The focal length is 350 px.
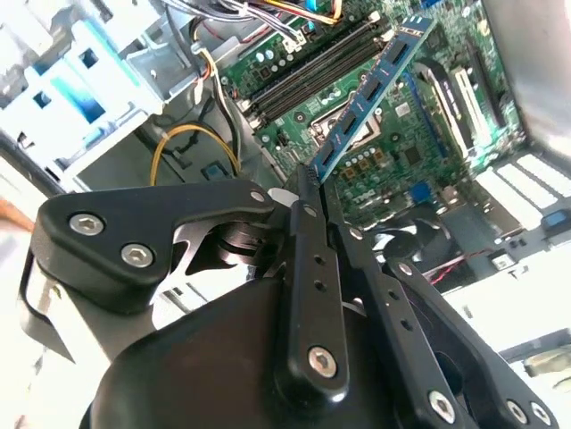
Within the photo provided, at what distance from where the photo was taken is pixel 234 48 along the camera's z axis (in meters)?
0.34

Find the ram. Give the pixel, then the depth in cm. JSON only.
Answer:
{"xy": [370, 94], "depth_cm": 15.8}

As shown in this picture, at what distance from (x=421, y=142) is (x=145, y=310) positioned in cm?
36.9

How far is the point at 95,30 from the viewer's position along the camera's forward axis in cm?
19.8

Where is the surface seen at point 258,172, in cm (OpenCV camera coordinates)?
(-2.8, -4.2, 38.0)

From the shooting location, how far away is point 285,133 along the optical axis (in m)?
0.38

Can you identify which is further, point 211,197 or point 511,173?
point 511,173

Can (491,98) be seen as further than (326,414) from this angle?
Yes

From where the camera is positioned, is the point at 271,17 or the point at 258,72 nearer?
the point at 271,17

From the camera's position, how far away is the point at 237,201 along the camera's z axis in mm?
109

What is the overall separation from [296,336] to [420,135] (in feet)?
1.18

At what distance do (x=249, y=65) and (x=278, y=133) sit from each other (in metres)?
0.07

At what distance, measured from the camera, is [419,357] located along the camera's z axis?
7.7 centimetres

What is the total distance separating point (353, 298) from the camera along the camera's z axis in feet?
0.33

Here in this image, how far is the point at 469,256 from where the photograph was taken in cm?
29.5

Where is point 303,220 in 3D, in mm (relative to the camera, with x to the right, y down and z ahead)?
(6, 3, 117)

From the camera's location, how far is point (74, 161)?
242 mm

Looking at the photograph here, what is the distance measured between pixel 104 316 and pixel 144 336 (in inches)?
0.48
